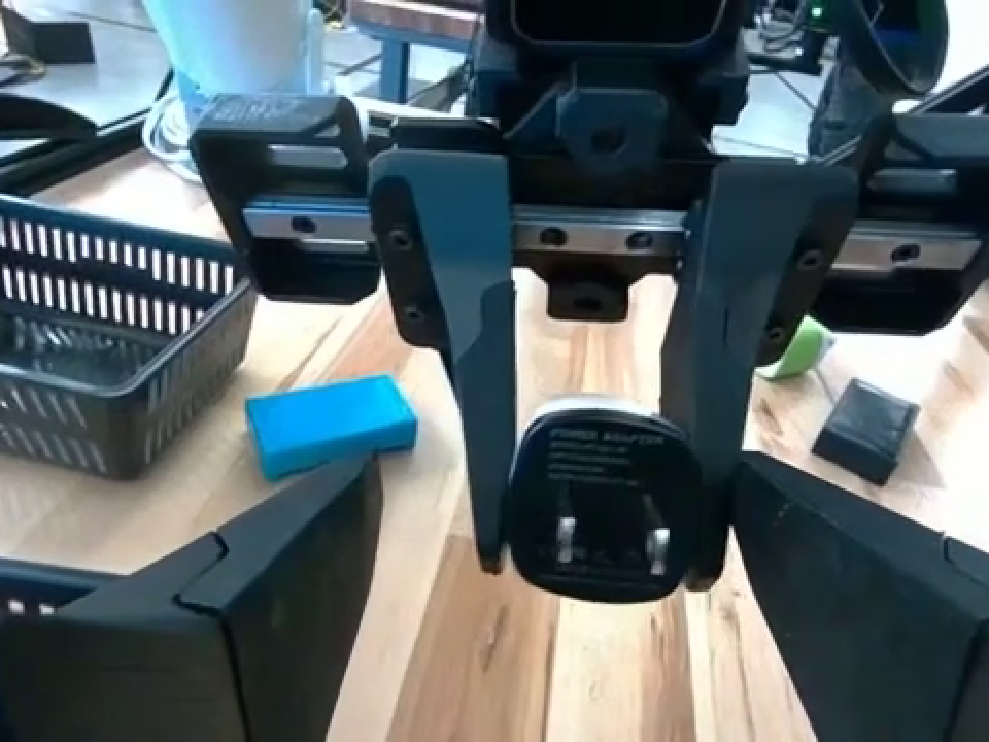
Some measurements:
Prompt: Suppose a hand presses on the camera-view right side of the black block @ (870, 423) and shoves it sideways; will the black block @ (870, 423) go away from the gripper or toward the gripper?
Response: toward the gripper

Prompt: Which side of centre, right or left, is the only one the black block @ (870, 423) is absent from?
Response: left

Prompt: In an image editor, if I drag the gripper horizontally until it overlaps the blue block @ (324, 423), which direction, left or right, do I drag?
Response: left

Prompt: Would a person facing the camera need to reach to their left to get the blue block @ (324, 423)?
Response: no

